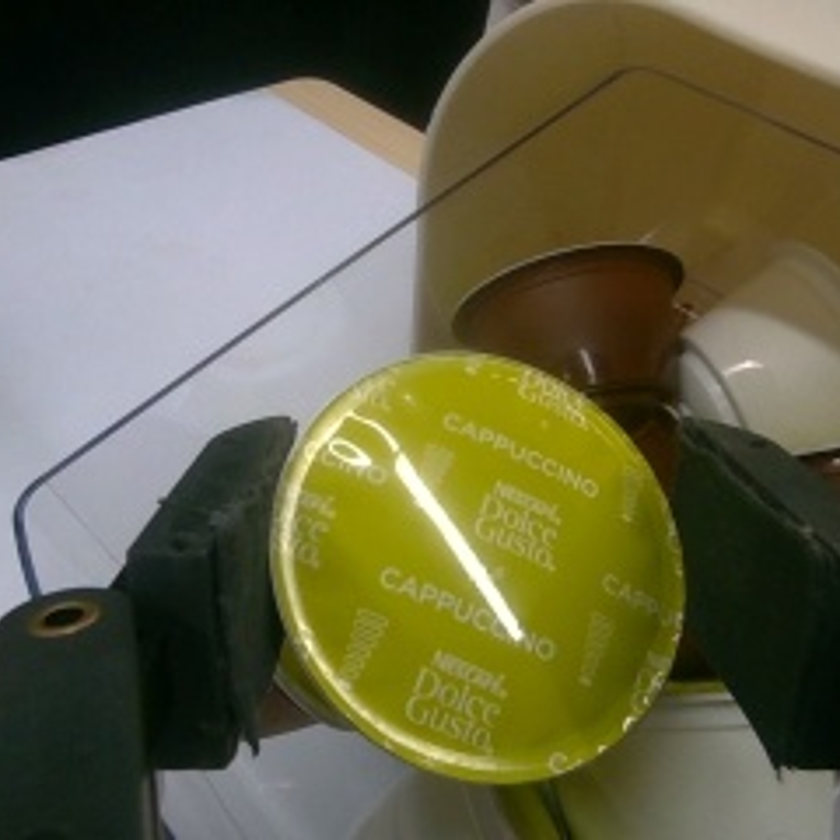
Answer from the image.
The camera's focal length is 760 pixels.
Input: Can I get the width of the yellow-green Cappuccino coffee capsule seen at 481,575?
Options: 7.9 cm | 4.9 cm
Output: 4.9 cm
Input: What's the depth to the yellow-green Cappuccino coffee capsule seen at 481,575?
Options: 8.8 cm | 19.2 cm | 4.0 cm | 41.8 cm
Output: 8.8 cm
